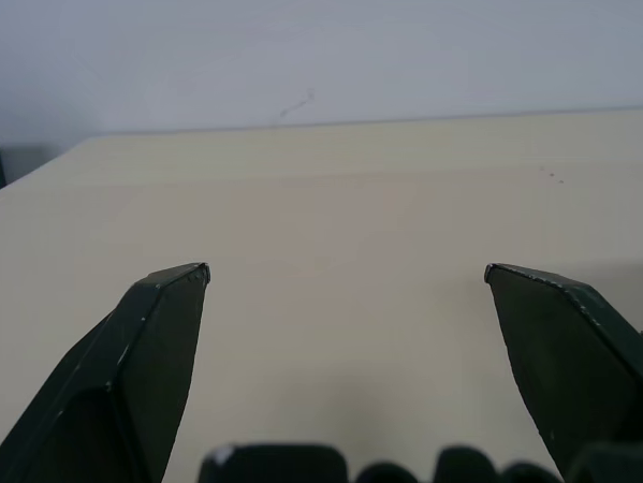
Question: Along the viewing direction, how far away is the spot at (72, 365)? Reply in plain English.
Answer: The spot at (72, 365) sits 2.4in from the camera.

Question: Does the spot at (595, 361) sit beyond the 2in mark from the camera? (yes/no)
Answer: Yes.

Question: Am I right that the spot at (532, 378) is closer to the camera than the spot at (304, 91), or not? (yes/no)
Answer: Yes.

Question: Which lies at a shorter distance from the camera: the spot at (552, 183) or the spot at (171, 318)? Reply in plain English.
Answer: Of the spot at (552, 183) and the spot at (171, 318), nearest the camera position is the spot at (171, 318).

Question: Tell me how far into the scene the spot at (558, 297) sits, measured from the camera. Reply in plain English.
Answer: The spot at (558, 297) has a depth from the camera of 3.0in.

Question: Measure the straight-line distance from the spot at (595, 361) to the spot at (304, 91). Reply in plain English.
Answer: The real-world distance between the spot at (595, 361) and the spot at (304, 91) is approximately 23.1in.

